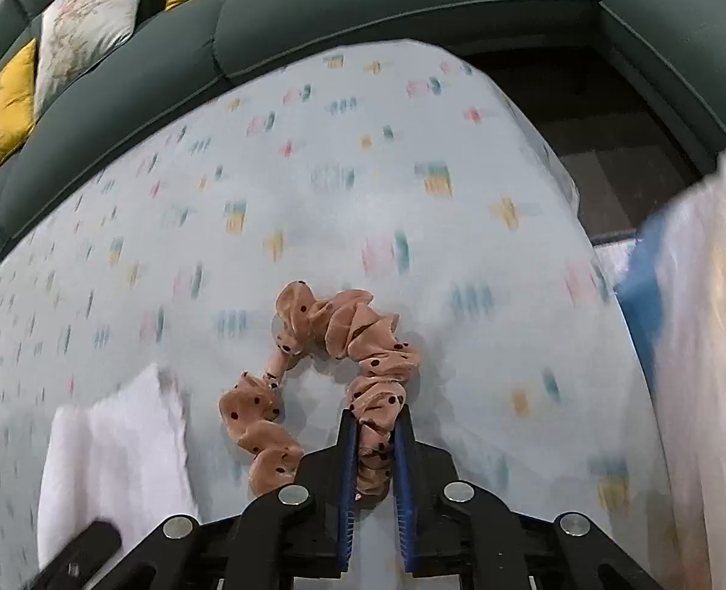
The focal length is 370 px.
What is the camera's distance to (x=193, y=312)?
0.163m

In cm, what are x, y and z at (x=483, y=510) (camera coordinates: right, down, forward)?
(2.4, 4.3, 6.5)

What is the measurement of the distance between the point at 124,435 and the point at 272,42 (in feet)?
1.893

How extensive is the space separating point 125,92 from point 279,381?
0.687m

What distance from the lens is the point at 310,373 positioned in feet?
0.445

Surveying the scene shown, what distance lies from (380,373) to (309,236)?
0.071m

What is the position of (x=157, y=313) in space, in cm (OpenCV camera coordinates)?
(-10.4, 0.7, 17.0)

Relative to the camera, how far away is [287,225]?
167 millimetres

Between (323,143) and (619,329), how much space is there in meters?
0.160

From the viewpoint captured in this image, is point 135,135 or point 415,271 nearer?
point 415,271

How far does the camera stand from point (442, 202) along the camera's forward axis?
150mm

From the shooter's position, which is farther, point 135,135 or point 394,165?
point 135,135

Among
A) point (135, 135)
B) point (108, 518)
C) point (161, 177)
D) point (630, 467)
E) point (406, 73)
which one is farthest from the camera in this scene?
point (135, 135)

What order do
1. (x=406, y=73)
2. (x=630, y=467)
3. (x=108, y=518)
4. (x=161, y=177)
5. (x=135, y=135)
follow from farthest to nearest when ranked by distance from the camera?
(x=135, y=135) > (x=161, y=177) > (x=406, y=73) > (x=108, y=518) > (x=630, y=467)

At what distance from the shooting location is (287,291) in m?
0.135

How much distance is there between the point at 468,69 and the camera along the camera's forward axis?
18.9 centimetres

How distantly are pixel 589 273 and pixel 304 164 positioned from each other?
139 millimetres

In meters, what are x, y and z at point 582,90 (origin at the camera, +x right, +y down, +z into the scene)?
(0.526, -0.520, 0.713)

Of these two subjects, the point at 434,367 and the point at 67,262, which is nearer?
the point at 434,367

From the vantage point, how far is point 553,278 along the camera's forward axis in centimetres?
12.5

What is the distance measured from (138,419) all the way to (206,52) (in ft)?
1.972

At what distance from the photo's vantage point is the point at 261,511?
0.066m

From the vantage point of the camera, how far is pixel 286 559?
0.190ft
